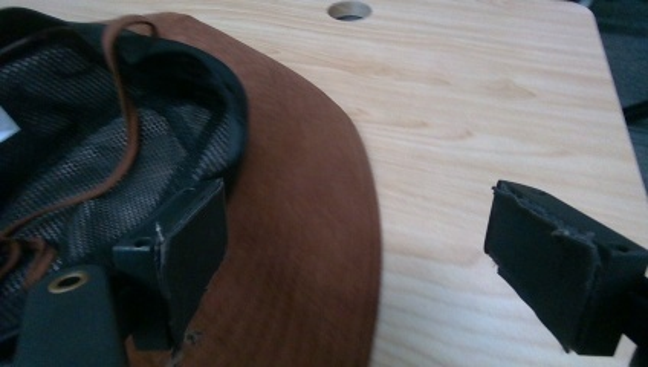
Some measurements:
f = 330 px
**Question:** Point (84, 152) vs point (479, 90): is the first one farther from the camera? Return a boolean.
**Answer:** false

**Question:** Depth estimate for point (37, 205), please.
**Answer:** roughly 196 mm

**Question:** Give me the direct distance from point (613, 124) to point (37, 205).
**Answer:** roughly 395 mm

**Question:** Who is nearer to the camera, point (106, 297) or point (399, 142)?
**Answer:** point (106, 297)

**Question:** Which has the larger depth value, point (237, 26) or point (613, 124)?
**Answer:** point (237, 26)

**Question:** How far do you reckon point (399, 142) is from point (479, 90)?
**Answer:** roughly 95 mm

